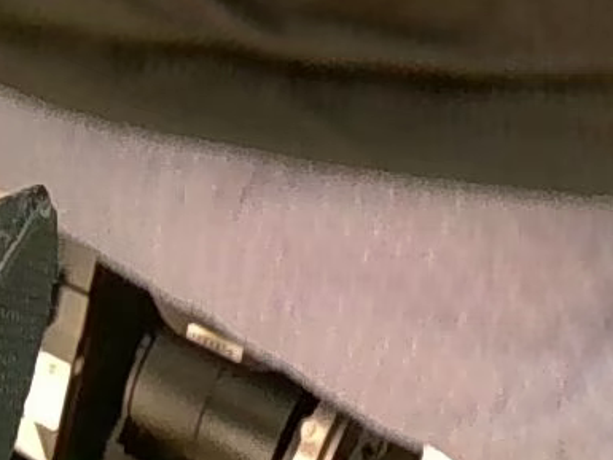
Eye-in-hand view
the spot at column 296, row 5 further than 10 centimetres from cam yes
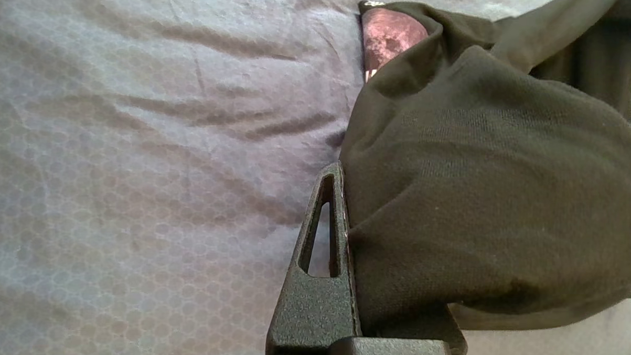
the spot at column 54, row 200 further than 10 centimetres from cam yes
